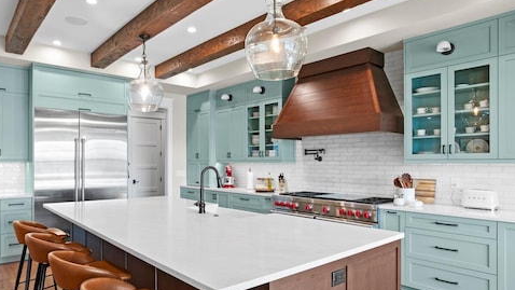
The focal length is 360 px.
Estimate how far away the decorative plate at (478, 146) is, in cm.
340.3
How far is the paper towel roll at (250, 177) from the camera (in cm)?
603.9
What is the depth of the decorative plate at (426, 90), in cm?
377.9
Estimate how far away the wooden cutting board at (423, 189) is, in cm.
395.9
